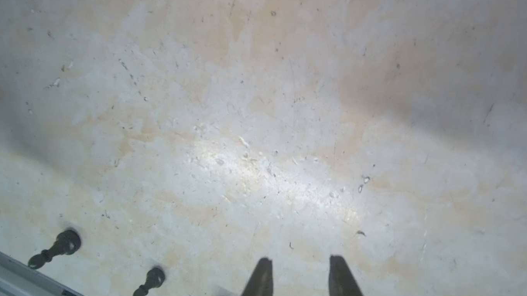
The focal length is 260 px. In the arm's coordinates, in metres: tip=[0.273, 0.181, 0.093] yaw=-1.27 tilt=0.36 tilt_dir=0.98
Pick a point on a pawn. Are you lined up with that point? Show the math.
Pawn: at (67, 242)
Going straight down, the gripper lands at: (332, 169)
Gap right in the image ≈ -0.232 m
Gap up in the image ≈ -0.084 m
Image right, in the arm's axes = (cos(yaw), sin(yaw)) = (cos(-1.27), sin(-1.27)) = (0.296, -0.955)
Image up, in the arm's axes = (-sin(yaw), cos(yaw)) = (0.955, 0.296)
Move = gap right × image right + gap up × image up = -0.232 × (0.296, -0.955) + (-0.084) × (0.955, 0.296) = (-0.149, 0.197) m
Goal = tip + move = (0.273, 0.181) + (-0.149, 0.197) = (0.124, 0.378) m
Distance to move = √((-0.149)² + 0.197²) = 0.247 m
Lined up (within 0.02 m)? 0.247 ≥ 0.02, so no
